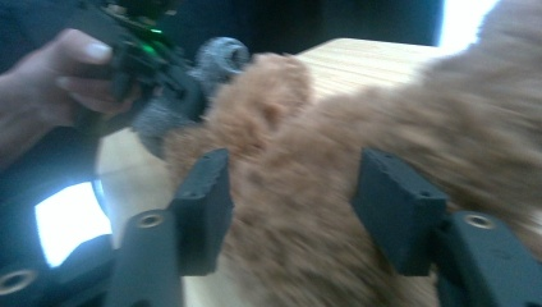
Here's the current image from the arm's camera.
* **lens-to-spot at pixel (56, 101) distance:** 249 millimetres
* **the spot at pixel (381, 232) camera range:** 78 millimetres
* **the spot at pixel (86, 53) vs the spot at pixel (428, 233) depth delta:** 138 millimetres
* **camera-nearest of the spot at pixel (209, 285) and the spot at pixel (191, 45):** the spot at pixel (209, 285)
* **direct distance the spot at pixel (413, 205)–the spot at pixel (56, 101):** 297 millimetres
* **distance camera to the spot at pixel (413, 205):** 67 millimetres
